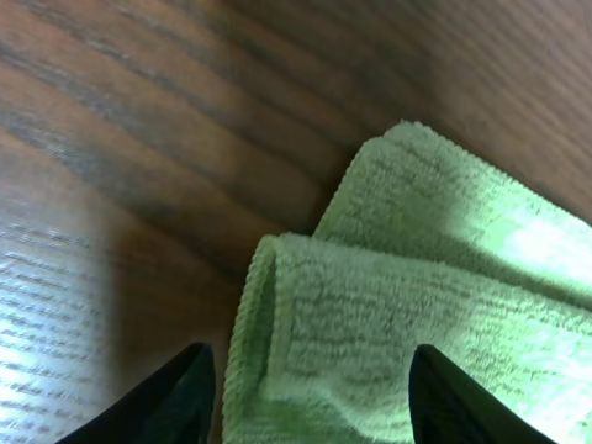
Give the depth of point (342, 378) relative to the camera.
I'd estimate 0.105 m.

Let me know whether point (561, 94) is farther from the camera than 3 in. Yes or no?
yes

